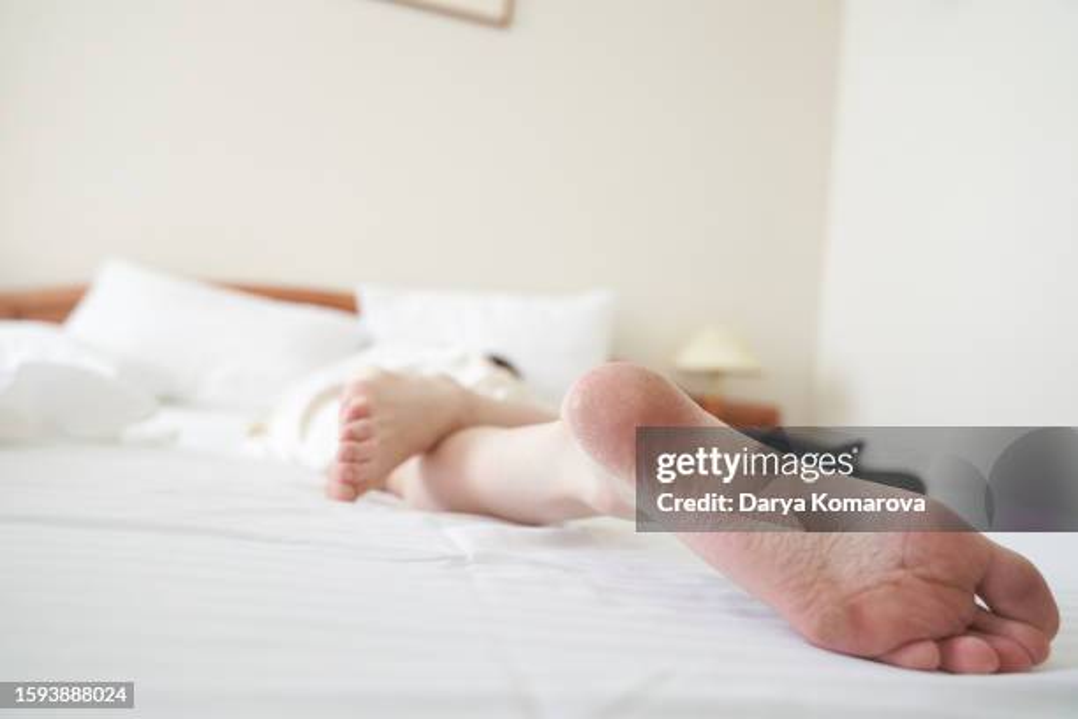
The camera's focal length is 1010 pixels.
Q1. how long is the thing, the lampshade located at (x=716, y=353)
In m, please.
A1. ~0.22m.

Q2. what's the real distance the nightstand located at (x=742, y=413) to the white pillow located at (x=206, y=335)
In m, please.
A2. ~1.53m.

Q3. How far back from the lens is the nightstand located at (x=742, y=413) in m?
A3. ~2.99m.

